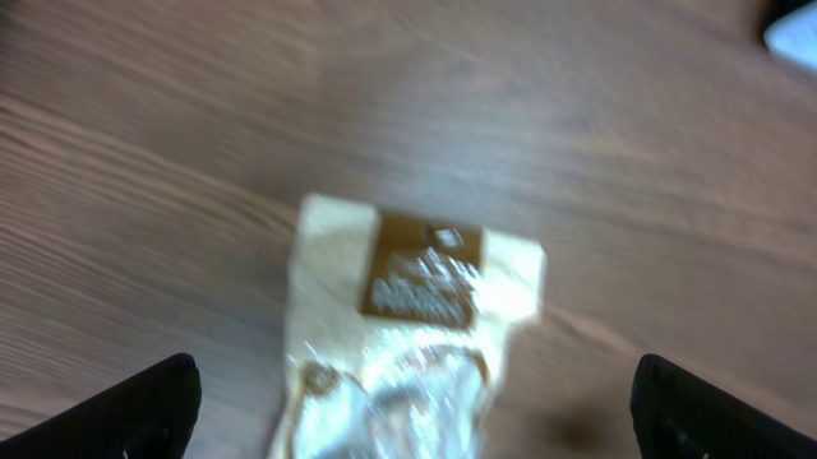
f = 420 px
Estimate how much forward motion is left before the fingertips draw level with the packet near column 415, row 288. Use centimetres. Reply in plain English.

Close to 14.9 centimeters.

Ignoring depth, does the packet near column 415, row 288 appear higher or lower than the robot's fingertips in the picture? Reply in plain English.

The packet near column 415, row 288 is higher in the picture.

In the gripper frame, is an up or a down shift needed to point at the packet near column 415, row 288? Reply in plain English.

Move the gripper down.

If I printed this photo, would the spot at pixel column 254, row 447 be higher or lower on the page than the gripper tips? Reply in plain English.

The spot at pixel column 254, row 447 is lower in the photo.

